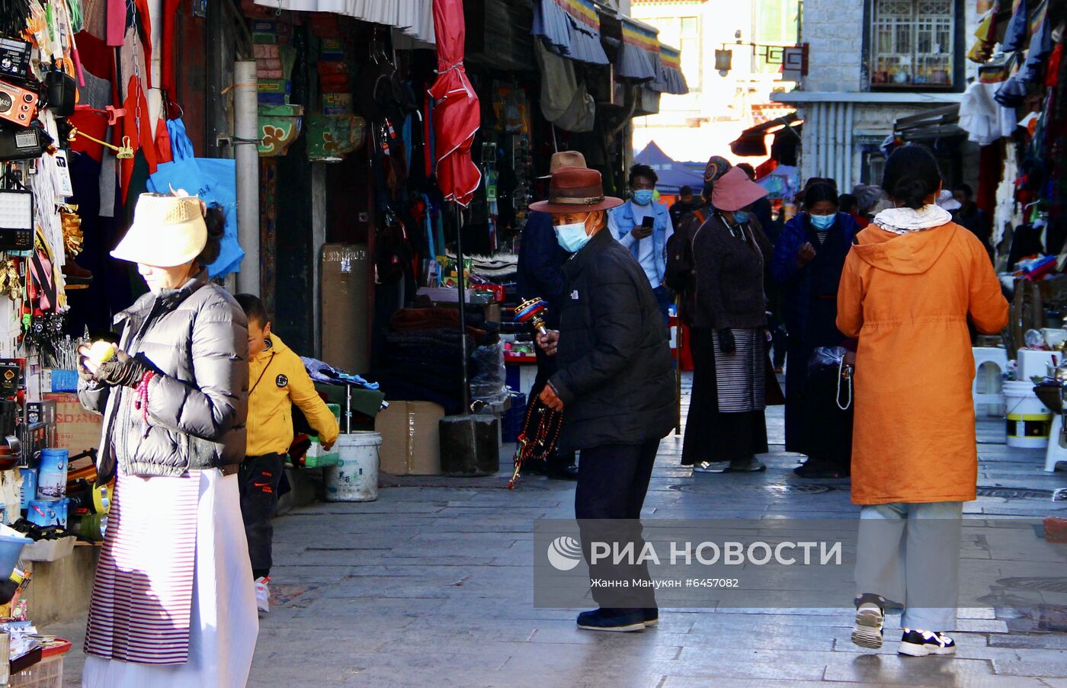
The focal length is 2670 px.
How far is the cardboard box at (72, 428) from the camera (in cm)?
1178.8
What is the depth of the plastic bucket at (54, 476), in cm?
1083.8
